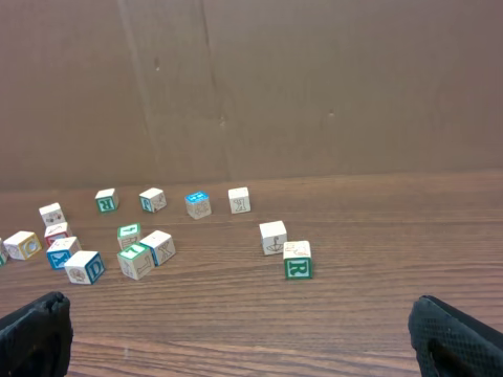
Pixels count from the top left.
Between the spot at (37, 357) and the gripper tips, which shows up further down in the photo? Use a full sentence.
In the photo, the spot at (37, 357) appears further down.
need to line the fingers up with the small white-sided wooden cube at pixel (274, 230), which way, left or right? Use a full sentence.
From the hand's current position, the small white-sided wooden cube at pixel (274, 230) is to the right.
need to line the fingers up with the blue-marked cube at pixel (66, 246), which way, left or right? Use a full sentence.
From the hand's current position, the blue-marked cube at pixel (66, 246) is to the left.
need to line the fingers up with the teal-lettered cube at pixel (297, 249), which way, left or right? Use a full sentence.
From the hand's current position, the teal-lettered cube at pixel (297, 249) is to the right.
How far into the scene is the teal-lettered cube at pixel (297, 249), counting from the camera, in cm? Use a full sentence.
From the lens, the teal-lettered cube at pixel (297, 249) is about 37.8 centimetres away.
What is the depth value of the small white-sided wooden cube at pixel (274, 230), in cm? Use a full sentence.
The z-distance from the camera to the small white-sided wooden cube at pixel (274, 230) is 41.9 centimetres.
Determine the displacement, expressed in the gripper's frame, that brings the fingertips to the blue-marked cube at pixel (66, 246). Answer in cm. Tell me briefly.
Go 24.6 centimetres left, 19.0 centimetres down and 30.6 centimetres forward.
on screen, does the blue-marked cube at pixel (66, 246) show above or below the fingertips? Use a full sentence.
The blue-marked cube at pixel (66, 246) appears above the fingertips in the photo.
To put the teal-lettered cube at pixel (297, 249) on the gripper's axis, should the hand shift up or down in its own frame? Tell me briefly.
The gripper should go down.
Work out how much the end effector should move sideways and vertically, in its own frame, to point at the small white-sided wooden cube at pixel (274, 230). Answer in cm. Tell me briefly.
You'd move 3.0 centimetres right and 15.2 centimetres down.
